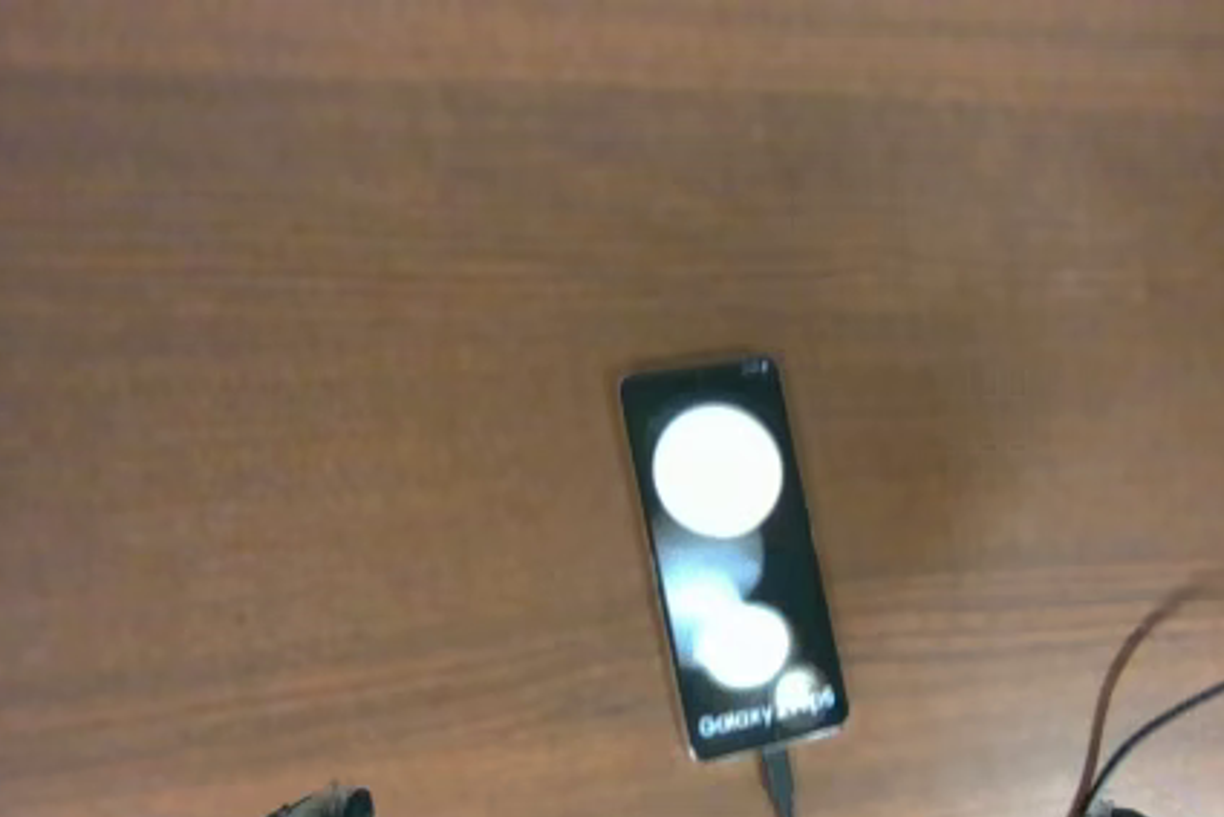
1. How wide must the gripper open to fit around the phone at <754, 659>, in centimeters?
7.0 cm
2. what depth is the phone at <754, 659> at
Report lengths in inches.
15.6 in
